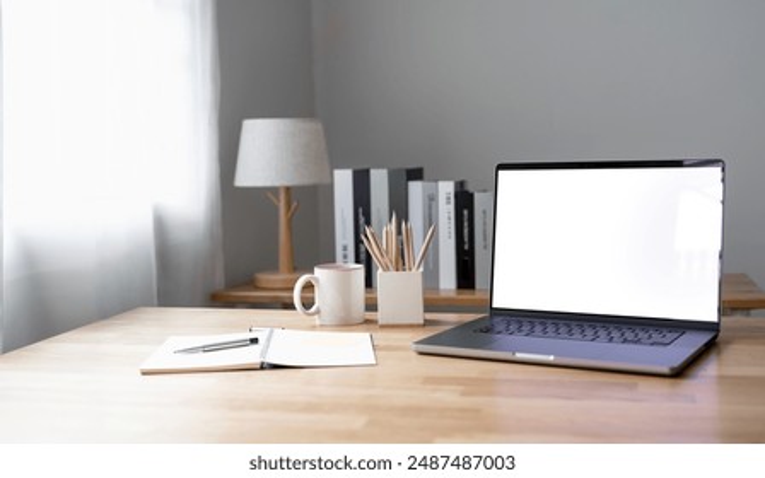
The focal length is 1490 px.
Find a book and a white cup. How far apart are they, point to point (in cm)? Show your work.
Book: pixel (263, 350), depth ≈ 206.6 cm
White cup: pixel (333, 294), depth ≈ 228.2 cm
Difference in the image plane ≈ 11.4 cm
Depth difference = 228.2 − 206.6 = 21.6 cm
Straight-line distance = √(difference in the image plane² + depth difference²) = √(11.4² + 21.6²) = 24.4 cm
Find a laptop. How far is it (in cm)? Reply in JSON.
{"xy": [600, 265], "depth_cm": 215.8}
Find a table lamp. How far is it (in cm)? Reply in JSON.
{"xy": [282, 171], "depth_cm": 300.3}
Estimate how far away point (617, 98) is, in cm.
358.7
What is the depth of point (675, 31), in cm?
352.7
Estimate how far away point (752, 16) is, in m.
3.479
